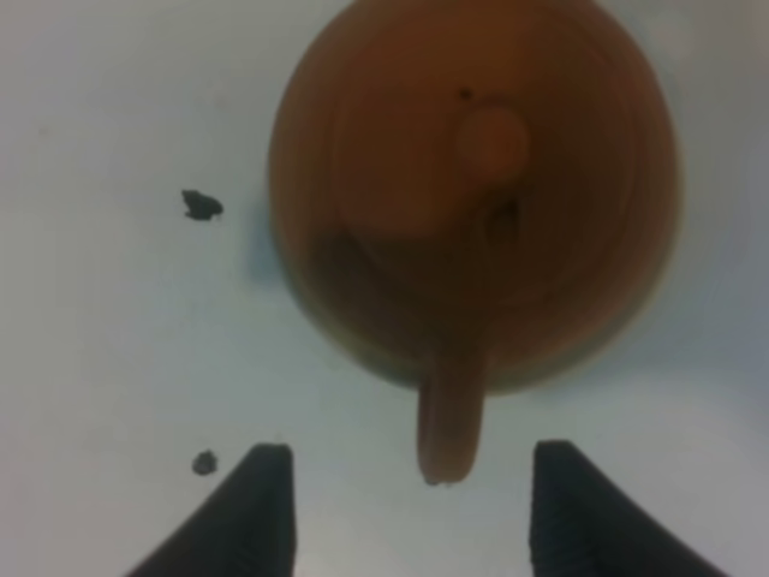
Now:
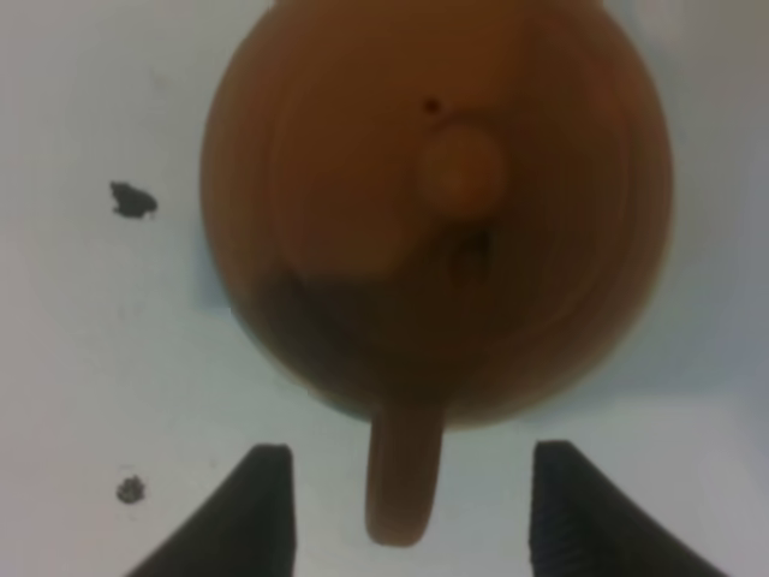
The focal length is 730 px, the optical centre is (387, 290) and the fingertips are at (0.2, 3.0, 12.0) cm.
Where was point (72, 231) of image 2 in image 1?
[149, 234]
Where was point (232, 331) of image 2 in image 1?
[289, 316]
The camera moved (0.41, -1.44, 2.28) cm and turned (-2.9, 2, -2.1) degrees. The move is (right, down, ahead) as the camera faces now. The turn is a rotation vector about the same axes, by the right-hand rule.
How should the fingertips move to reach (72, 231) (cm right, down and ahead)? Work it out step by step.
Same point in image 1: (149, 234)
Lens distortion: small
Corrected for the turn = (149, 234) rotated by (2.9, -2, 2.1) degrees = (122, 186)
Parallax in x = 122 - 72 = 50 px
Pixels from centre = 122 - 387 = -265 px
Depth = (focal length * move right - pixels from centre * move ahead) / parallax = (730 * 0.41 - (-265) * 2.28) / 50 = (299.3 - (-604.2)) / 50 = 903.5 / 50 = 18.1 cm
Right of the camera = (x - centre x) * depth / focal length = (72 - 387) * 18.1 / 730 = -7.8 cm
Down from the camera = (y - centre y) * depth / focal length = (231 - 290) * 18.1 / 730 = -1.5 cm
From the fingertips = (right, down, depth) - fingertips = (-7.8, -1.5, 18.1) - (0.2, 3.0, 12.0) = (-8.0, -4.5, 6.1) cm
Would closing now pinch that exact spot? no
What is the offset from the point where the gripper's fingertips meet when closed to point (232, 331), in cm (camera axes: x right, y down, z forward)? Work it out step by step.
Same point in image 1: (289, 316)
Lens distortion: small
Corrected for the turn = (289, 316) rotated by (2.9, -2, 2.1) degrees = (263, 275)
Parallax in y = 275 - 331 = -56 px
Pixels from centre = 275 - 290 = -15 px
Depth = (focal length * move down - pixels from centre * move ahead) / parallax = (730 * (-1.44) - (-15) * 2.28) / (-56) = (-1051.2 - (-34.2)) / (-56) = -1017 / (-56) = 18.2 cm
Right of the camera = (x - centre x) * depth / focal length = (232 - 387) * 18.2 / 730 = -3.9 cm
Down from the camera = (y - centre y) * depth / focal length = (331 - 290) * 18.2 / 730 = 1.0 cm
From the fingertips = (right, down, depth) - fingertips = (-3.9, 1.0, 18.2) - (0.2, 3.0, 12.0) = (-4.1, -2.0, 6.2) cm
Would closing now pinch that exact spot? no
